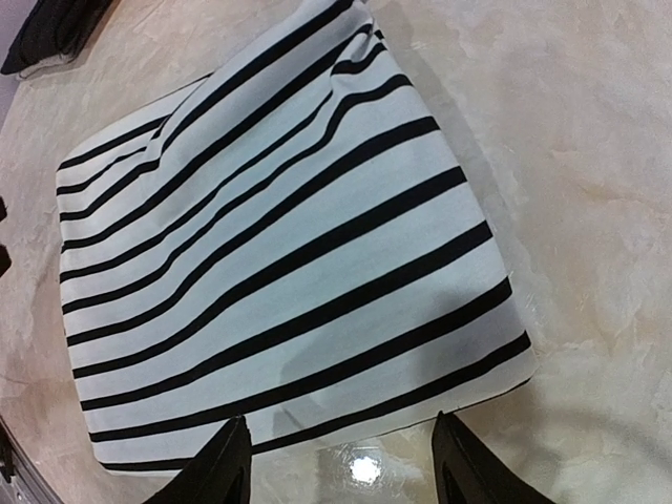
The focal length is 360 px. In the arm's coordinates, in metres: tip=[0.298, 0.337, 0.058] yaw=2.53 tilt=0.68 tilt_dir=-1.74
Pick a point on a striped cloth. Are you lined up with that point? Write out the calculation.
Striped cloth: at (280, 261)
Spot straight below the gripper: (364, 413)
Error right in the picture ≈ -0.028 m
Error up in the picture ≈ 0.054 m
Picture right, in the arm's axes = (cos(yaw), sin(yaw)) = (cos(2.53), sin(2.53)) = (-0.819, 0.574)
Picture up, in the arm's axes = (-sin(yaw), cos(yaw)) = (-0.574, -0.819)
Move = error right × picture right + error up × picture up = -0.028 × (-0.819, 0.574) + 0.054 × (-0.574, -0.819) = (-0.008, -0.060) m
Target = tip + move = (0.298, 0.337) + (-0.008, -0.060) = (0.290, 0.277) m
Length of the move = √((-0.008)² + (-0.060)²) = 0.061 m
Lined up (within 0.02 m)? 0.061 ≥ 0.02, so no
